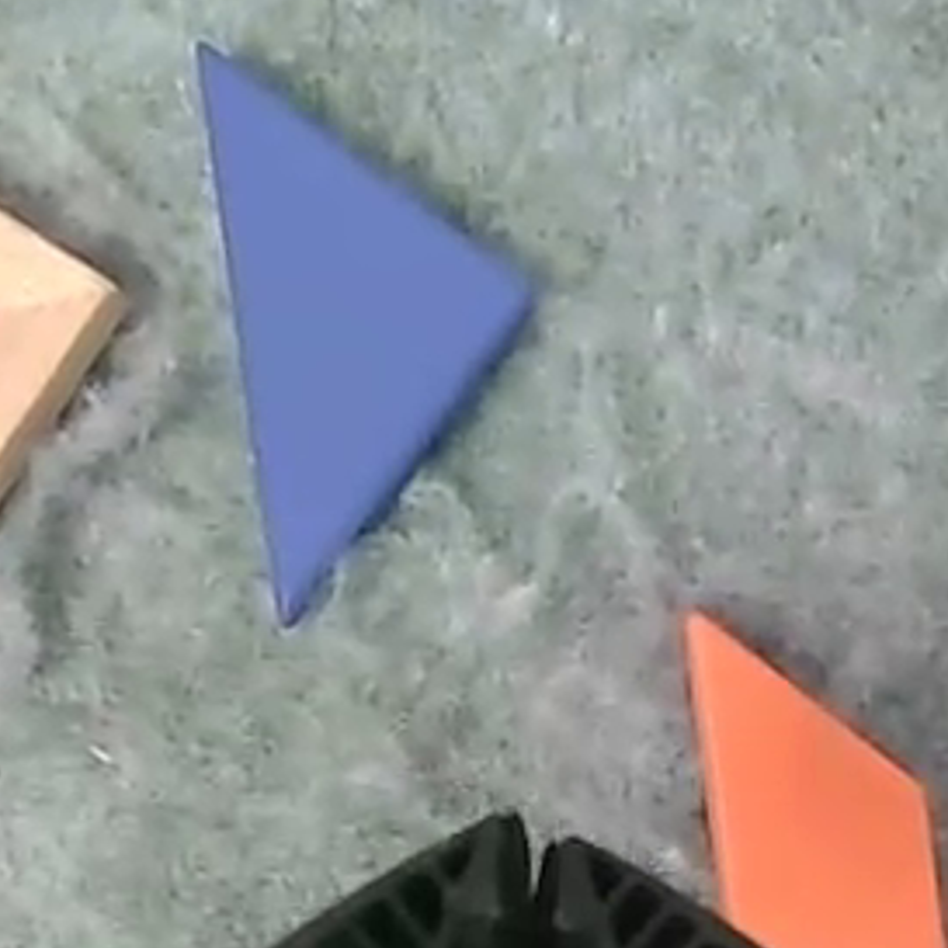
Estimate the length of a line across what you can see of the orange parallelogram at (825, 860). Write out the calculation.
Real span ~ 2.6 cm
Endpoints: (718, 876), (934, 845)
Span in the image = sqrt((934 - 718)**2 + (876 - 845)**2) = 218 px
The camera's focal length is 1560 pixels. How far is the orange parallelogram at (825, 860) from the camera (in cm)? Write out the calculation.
Depth = focal length * real span / span in the image = 1560 * 2.6 / 218 = 18.6 cm
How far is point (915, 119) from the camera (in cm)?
19.6
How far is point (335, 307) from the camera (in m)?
0.180
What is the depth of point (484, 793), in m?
0.187
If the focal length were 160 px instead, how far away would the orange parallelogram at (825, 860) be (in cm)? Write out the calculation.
Depth = focal length * real span / span in the image = 160 * 2.6 / 218 = 1.9 cm
